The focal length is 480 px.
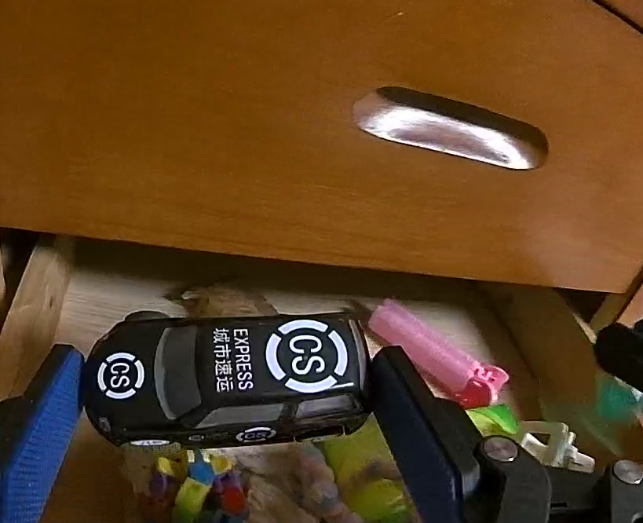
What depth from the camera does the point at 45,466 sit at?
0.076 m

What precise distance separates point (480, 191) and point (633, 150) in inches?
3.70

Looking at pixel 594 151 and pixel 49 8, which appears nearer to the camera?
pixel 49 8

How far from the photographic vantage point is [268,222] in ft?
0.622

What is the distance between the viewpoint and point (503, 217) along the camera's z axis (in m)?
0.212

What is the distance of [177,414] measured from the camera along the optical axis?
97 mm

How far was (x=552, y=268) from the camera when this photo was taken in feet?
0.806

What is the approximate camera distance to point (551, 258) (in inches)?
9.44

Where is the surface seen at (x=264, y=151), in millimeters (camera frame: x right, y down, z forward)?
(-20, -39, 168)

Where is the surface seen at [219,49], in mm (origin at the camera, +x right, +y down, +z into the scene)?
(-30, -67, 139)

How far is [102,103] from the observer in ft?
0.443

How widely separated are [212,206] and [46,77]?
0.256 feet

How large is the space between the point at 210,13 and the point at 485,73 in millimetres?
101

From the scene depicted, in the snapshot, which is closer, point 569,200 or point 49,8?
point 49,8

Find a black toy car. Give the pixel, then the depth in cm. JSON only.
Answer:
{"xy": [227, 379], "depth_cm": 10.2}

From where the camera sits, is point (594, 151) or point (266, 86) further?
point (594, 151)

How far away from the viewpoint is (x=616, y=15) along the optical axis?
15.9 cm

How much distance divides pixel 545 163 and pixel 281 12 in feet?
0.432
